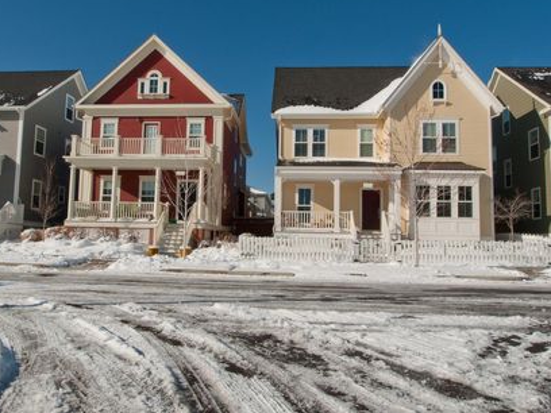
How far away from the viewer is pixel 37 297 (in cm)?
732

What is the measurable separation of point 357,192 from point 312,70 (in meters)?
9.56

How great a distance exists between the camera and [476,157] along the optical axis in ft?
73.1

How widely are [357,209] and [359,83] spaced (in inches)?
336

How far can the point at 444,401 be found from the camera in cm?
316

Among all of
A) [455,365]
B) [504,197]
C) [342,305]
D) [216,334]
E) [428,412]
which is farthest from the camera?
[504,197]

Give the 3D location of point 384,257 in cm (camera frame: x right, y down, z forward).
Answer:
(428, 201, 1695)

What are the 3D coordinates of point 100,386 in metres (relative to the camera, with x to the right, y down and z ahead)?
(-1.36, 1.40, 3.22)

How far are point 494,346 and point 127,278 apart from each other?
29.9 ft

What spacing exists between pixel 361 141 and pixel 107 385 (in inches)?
837

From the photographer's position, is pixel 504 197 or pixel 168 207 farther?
pixel 504 197

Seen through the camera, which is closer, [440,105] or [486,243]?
[486,243]

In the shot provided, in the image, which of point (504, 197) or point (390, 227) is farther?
point (504, 197)

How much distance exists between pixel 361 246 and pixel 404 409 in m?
14.3

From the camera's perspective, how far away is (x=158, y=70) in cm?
2417

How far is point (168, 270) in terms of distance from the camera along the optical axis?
542 inches

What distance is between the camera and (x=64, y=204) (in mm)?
27186

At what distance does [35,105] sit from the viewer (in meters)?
25.6

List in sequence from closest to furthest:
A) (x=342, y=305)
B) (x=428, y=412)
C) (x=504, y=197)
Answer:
(x=428, y=412) < (x=342, y=305) < (x=504, y=197)

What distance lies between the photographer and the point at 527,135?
25.2 metres

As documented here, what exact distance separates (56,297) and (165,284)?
303cm

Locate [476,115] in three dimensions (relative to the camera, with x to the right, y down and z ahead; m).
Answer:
(10.34, -4.70, 22.56)

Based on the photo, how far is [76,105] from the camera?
77.2ft
